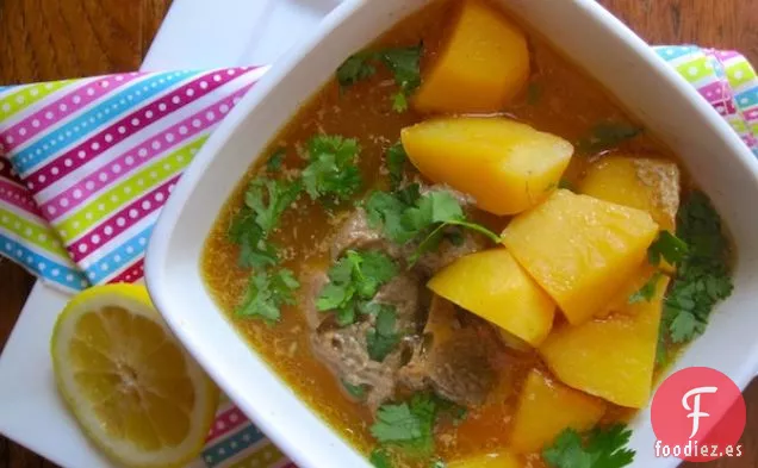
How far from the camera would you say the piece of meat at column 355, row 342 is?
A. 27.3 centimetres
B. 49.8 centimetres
B.
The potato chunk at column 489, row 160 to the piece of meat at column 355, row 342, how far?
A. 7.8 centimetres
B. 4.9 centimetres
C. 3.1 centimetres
A.
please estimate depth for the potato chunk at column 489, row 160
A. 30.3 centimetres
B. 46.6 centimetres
B.
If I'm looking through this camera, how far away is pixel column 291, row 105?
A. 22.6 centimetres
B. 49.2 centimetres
B.
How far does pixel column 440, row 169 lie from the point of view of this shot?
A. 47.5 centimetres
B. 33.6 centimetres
A.
